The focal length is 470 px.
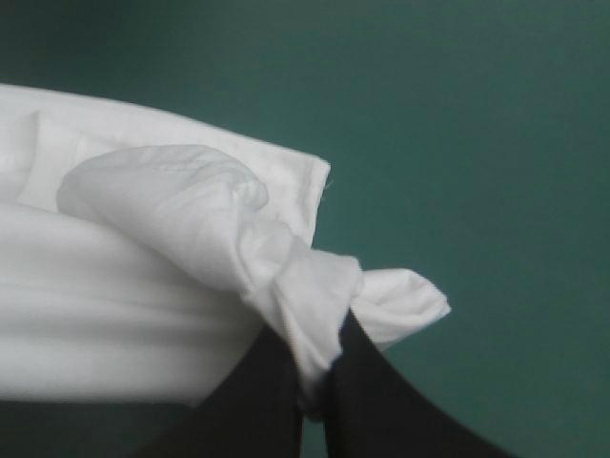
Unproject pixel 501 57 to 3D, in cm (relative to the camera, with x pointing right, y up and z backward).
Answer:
(15.3, 11.5, -36.7)

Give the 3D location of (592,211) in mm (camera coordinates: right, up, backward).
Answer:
(208, -3, -343)

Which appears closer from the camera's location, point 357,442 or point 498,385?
point 357,442

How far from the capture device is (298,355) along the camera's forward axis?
9.1 centimetres

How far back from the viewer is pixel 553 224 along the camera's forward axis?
0.333 m

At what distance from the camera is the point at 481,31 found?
1.215 ft

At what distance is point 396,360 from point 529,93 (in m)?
0.227

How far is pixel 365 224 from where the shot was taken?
303mm

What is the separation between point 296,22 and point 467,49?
13.3cm

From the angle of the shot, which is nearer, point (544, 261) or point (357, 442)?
point (357, 442)

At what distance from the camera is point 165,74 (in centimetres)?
30.2

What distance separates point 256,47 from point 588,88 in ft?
0.863

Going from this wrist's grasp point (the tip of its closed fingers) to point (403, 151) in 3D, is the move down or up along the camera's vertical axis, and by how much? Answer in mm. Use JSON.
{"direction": "up", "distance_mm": 71}

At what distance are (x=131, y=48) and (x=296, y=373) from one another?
274mm

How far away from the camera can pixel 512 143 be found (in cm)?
34.6

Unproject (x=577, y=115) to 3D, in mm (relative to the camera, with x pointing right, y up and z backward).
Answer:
(210, 70, -366)

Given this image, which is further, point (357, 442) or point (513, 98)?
point (513, 98)

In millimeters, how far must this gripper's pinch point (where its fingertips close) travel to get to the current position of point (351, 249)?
176

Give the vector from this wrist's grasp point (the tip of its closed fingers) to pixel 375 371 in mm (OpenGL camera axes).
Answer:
(11, 3, 39)

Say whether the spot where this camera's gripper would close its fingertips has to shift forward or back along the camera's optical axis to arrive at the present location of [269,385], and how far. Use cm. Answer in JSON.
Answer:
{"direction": "back", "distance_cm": 4.4}

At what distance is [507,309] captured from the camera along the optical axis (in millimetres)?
307

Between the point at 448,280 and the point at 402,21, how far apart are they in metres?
0.194

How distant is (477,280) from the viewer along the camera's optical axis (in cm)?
30.9

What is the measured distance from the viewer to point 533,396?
0.294 metres

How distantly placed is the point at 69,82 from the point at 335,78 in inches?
6.70
